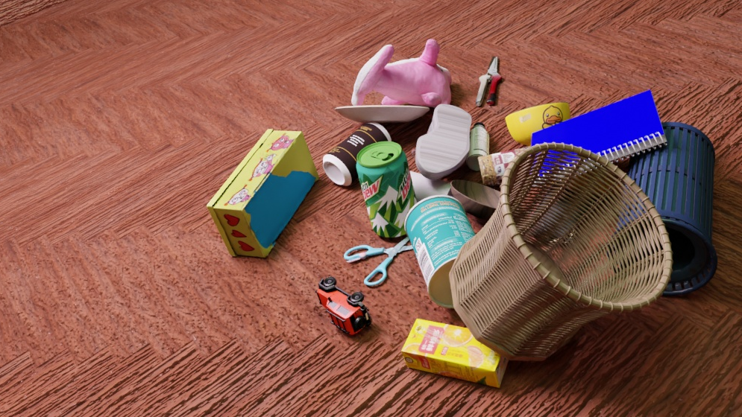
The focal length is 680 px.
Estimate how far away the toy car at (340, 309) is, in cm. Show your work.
Edge pixels: (328, 276), (360, 330)
Actual size across the view ~ 9.2 cm
Size in the image = sqrt((360 - 328)**2 + (330 - 276)**2) = 63 px
Depth = focal length * actual size / size in the image = 680 * 9.2 / 63 = 99.3 cm
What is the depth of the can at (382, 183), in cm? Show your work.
Edge pixels: (375, 142), (399, 236)
Actual size across the view ~ 16.0 cm
Size in the image = sqrt((399 - 375)**2 + (236 - 142)**2) = 97 px
Depth = focal length * actual size / size in the image = 680 * 16.0 / 97 = 112.2 cm
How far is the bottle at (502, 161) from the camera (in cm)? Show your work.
Edge pixels: (477, 158), (529, 147)
Actual size across the view ~ 9.2 cm
Size in the image = sqrt((529 - 477)**2 + (158 - 147)**2) = 53 px
Depth = focal length * actual size / size in the image = 680 * 9.2 / 53 = 118.0 cm
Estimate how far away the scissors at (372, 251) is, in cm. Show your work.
Edge pixels: (363, 282), (411, 245)
Actual size across the view ~ 9.7 cm
Size in the image = sqrt((411 - 363)**2 + (282 - 245)**2) = 61 px
Depth = focal length * actual size / size in the image = 680 * 9.7 / 61 = 108.1 cm
